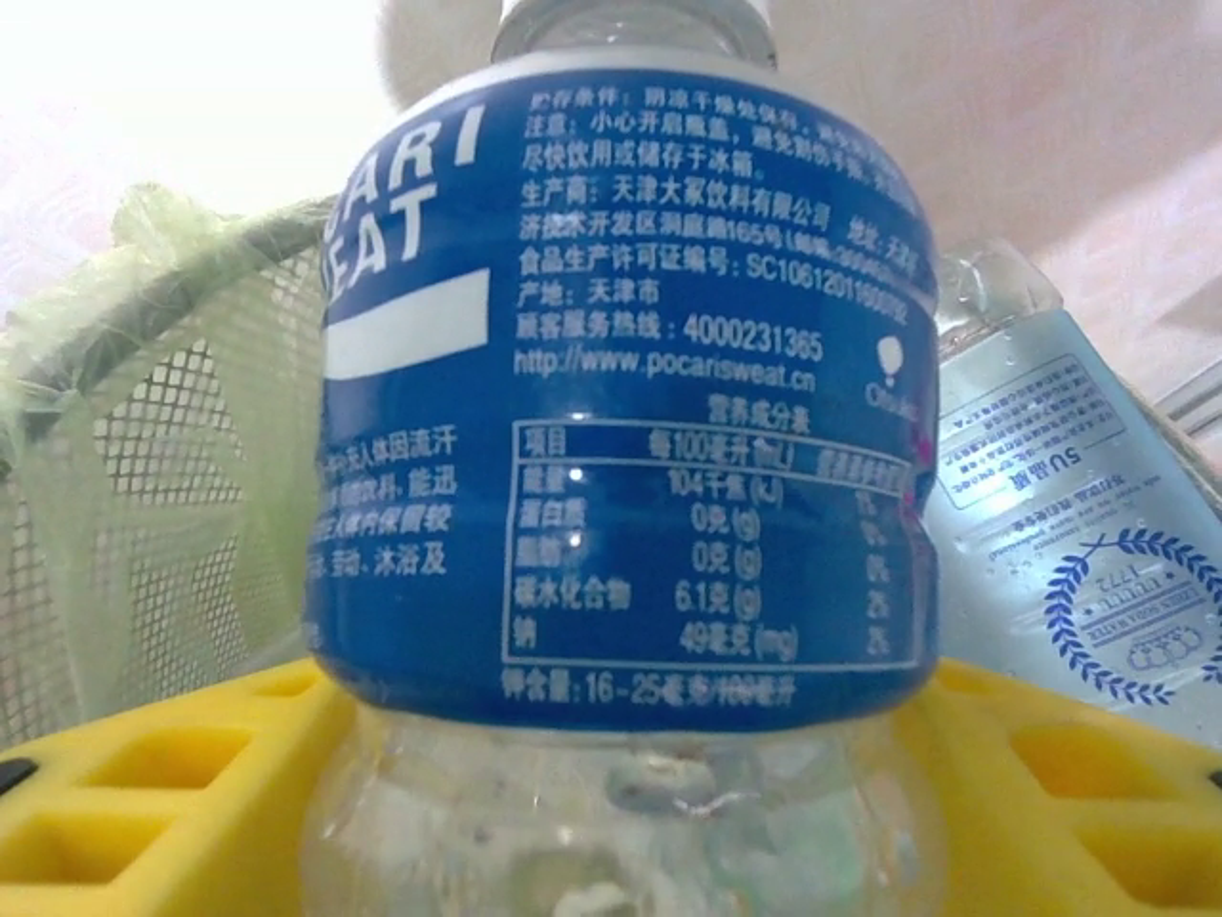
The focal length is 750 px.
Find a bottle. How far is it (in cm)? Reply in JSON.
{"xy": [621, 606], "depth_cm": 5.8}
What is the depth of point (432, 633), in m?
0.06
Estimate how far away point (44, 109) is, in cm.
26.2
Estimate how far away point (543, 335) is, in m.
0.06
